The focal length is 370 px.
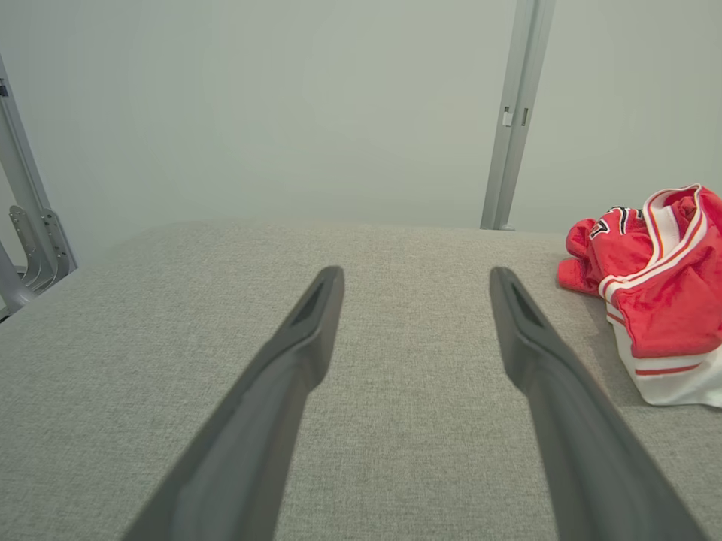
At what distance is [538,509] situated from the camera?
193mm

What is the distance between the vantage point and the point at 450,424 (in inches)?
9.26

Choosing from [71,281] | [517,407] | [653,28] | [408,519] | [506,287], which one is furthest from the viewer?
[653,28]

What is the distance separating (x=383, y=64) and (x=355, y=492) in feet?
2.324

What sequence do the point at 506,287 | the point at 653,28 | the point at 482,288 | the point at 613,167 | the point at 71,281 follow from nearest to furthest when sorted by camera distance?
the point at 506,287, the point at 482,288, the point at 71,281, the point at 653,28, the point at 613,167

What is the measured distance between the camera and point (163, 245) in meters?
0.470

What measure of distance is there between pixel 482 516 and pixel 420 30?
74.2 cm

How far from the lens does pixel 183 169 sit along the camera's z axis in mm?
828

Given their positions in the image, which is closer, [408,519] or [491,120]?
[408,519]

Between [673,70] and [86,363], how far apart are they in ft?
3.338

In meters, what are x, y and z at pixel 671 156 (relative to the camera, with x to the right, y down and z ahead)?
(0.691, -0.254, 0.721)

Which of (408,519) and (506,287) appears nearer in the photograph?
(506,287)

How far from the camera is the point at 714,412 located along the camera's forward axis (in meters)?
0.229

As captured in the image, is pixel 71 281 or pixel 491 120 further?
pixel 491 120

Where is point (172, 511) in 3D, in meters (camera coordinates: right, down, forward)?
(-0.027, 0.034, 0.055)

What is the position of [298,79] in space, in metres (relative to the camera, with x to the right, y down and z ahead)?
(-0.119, -0.372, 0.714)

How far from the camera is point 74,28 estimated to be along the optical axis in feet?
2.288

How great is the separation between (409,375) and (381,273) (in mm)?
137

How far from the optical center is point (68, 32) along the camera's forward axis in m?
0.702

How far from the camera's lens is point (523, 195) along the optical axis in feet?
2.633

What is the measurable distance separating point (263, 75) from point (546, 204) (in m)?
0.662

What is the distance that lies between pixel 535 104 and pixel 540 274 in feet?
1.645

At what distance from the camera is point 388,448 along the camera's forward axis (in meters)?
0.226
